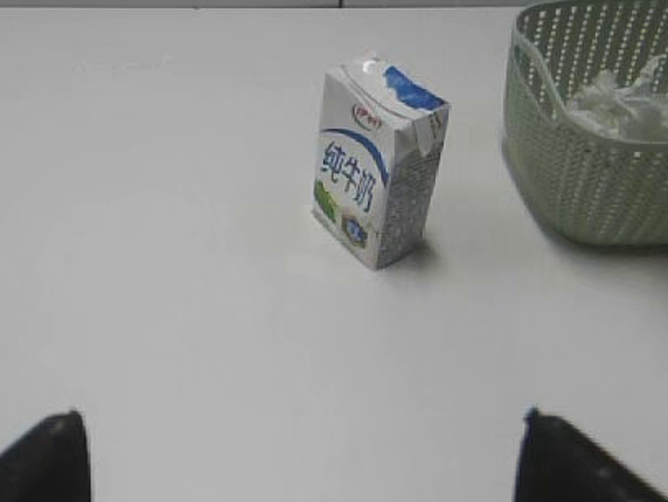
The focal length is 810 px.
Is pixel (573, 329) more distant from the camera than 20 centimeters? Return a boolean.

true

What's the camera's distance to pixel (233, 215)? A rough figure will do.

approx. 50 centimeters

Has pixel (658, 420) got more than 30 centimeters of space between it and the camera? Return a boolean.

true

